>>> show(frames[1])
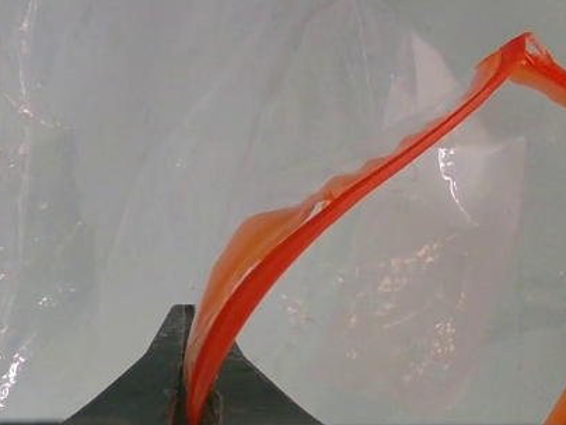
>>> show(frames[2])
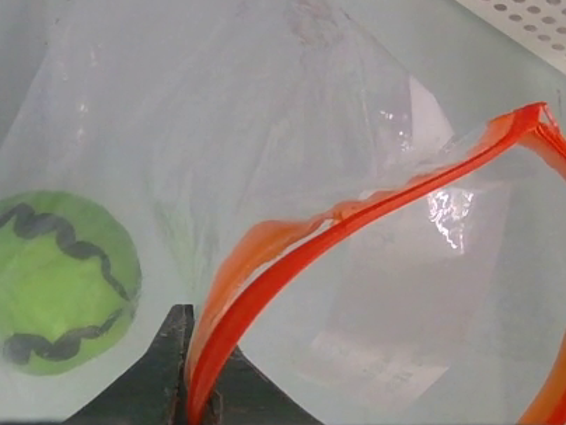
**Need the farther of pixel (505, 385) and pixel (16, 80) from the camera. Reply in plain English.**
Pixel (505, 385) is further.

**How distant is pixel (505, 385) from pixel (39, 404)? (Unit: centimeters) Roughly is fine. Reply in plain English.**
Roughly 33 centimetres.

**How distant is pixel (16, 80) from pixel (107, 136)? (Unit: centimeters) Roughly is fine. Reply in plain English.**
Roughly 6 centimetres in a straight line.

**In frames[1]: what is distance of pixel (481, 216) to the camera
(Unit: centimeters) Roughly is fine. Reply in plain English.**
33 centimetres from the camera.

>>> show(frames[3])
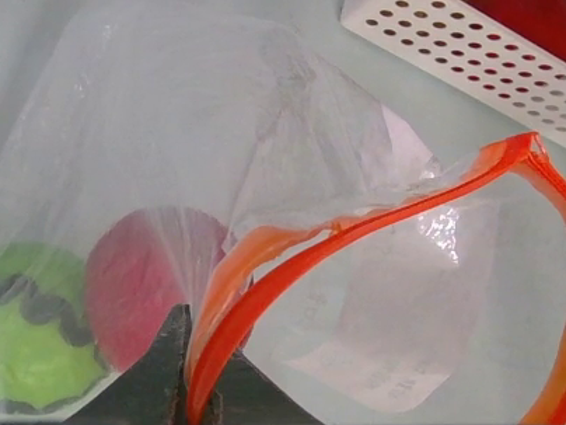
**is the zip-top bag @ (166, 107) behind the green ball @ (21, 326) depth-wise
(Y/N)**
Y

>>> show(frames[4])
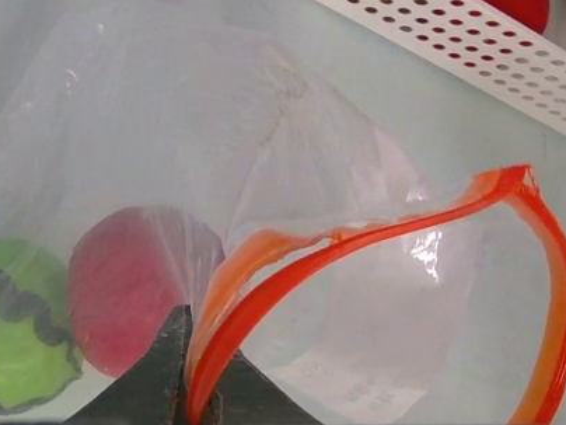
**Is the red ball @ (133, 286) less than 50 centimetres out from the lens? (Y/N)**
Y

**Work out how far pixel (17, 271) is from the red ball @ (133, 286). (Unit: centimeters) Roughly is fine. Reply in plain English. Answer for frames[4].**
About 7 centimetres.

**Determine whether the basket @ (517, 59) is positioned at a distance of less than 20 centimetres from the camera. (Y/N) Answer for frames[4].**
N

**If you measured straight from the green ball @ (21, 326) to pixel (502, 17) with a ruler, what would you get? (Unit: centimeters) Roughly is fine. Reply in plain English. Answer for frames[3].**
~36 centimetres

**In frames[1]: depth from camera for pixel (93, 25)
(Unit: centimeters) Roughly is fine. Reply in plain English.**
Its depth is about 29 centimetres.

